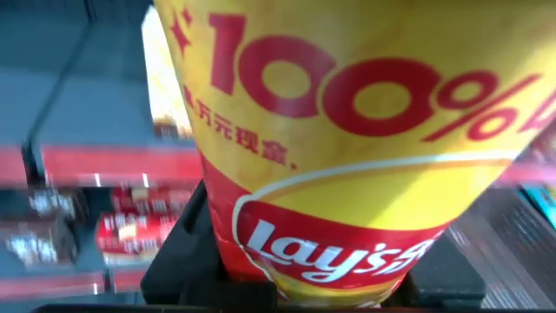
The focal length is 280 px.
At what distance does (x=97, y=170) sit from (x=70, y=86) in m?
0.123

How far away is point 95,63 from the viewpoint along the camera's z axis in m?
0.389

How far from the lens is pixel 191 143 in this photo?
13.12 inches

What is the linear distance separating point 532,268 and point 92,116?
2.391 ft

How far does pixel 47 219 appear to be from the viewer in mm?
498

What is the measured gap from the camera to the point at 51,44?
1.276 feet

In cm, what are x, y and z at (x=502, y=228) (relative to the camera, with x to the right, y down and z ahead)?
(42.6, 13.9, 53.9)

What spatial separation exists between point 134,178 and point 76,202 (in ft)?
1.214

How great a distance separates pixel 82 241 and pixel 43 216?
5.27 inches

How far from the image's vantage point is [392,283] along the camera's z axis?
0.070 m

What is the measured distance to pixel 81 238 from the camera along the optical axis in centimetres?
61.1

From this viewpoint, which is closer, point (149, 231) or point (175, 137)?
point (175, 137)

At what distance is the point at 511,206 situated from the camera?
52.4cm

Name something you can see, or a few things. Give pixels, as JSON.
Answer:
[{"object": "chips can", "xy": [348, 130]}]

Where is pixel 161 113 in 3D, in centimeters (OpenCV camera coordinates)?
(-12.5, -4.4, 30.3)

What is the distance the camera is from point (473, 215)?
57.5 cm

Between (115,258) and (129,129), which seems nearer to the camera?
(129,129)

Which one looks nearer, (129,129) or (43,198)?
(129,129)
